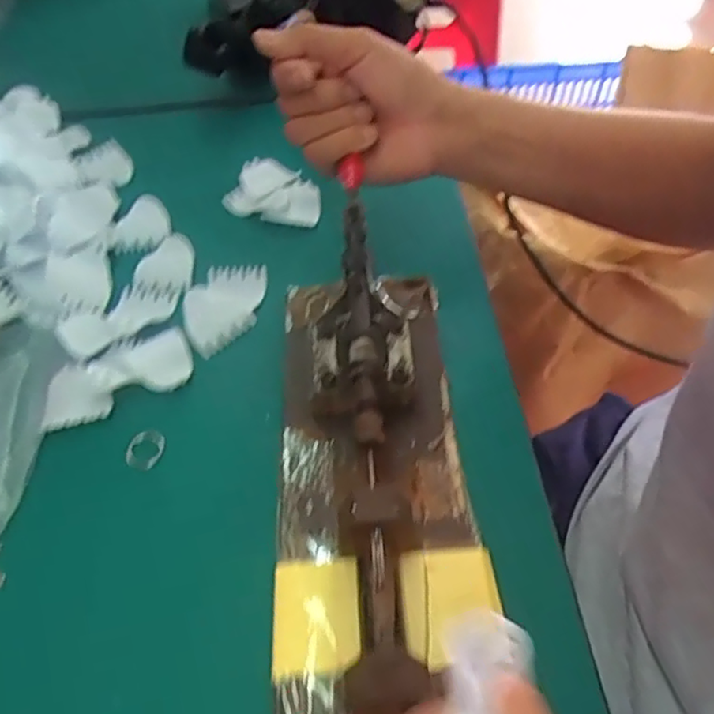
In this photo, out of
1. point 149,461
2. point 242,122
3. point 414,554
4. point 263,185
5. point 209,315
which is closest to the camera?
point 414,554

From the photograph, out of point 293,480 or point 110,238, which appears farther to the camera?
point 110,238

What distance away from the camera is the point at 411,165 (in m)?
0.38

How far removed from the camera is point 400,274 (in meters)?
0.42

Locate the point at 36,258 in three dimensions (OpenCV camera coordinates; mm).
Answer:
(-215, -66, 417)

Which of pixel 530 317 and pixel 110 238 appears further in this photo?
pixel 530 317

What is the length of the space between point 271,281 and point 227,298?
0.03 meters

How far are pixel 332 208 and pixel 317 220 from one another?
0.056 ft

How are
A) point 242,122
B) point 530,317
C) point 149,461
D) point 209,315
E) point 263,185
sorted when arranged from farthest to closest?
point 530,317, point 242,122, point 263,185, point 209,315, point 149,461

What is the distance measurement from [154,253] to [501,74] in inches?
40.01

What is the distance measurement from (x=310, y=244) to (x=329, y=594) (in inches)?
9.63

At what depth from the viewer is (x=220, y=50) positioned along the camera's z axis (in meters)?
0.51

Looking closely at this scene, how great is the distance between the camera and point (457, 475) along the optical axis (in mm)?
337

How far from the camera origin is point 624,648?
0.36 meters

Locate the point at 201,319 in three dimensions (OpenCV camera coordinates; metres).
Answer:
(-0.100, -0.024, 0.400)

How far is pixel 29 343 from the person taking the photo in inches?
15.76

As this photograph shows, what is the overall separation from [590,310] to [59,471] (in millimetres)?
520

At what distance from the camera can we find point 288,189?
0.47m

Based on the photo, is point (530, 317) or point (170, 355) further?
point (530, 317)

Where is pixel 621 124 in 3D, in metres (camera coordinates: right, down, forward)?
(0.170, -0.150, 0.401)

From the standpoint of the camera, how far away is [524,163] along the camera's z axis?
1.288 feet

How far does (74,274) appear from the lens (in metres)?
0.42

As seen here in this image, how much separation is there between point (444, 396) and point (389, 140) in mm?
157
